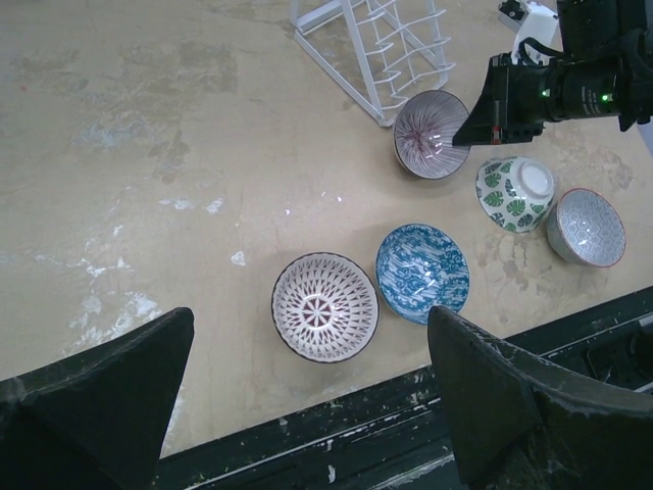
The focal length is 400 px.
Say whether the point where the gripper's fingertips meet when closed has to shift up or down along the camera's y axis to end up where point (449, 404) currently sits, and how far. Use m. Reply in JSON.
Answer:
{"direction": "down", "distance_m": 0.024}

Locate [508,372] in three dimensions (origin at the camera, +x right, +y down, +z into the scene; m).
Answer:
(0.038, 0.026, 0.084)

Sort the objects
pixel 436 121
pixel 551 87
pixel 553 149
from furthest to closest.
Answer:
pixel 553 149 > pixel 436 121 > pixel 551 87

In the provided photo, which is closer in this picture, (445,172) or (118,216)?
(118,216)

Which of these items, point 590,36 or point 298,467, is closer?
point 590,36

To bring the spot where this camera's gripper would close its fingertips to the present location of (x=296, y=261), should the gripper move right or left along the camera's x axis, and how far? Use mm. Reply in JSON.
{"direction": "left", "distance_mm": 28}

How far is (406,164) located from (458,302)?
0.193 metres

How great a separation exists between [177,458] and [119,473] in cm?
34.0

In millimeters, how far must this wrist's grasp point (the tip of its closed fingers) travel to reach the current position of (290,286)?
288

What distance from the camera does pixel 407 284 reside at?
19.56 inches

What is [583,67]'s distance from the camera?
0.360 metres

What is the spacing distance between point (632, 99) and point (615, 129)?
1.552ft

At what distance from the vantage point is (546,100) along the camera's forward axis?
40.0cm

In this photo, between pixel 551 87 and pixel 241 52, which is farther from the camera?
pixel 241 52

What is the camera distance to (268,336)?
44.1 centimetres

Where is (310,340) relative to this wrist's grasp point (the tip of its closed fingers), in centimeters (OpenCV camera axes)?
(-1.5, 7.5, 28.4)

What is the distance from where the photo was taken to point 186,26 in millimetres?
535

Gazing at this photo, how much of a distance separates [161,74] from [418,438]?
0.543 metres

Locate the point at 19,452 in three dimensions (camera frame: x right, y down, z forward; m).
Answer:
(-0.052, 0.034, 0.065)

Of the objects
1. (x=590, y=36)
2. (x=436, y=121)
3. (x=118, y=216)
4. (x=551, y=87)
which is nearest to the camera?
(x=590, y=36)

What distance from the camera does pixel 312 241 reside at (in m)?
0.489

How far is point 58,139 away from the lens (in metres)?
0.443

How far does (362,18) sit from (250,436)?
2.025ft

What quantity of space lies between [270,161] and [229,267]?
0.149 metres

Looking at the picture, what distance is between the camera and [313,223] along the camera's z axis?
497 mm

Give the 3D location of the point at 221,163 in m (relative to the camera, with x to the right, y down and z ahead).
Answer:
(-0.135, -0.104, 0.488)

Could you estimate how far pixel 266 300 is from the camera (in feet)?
1.483
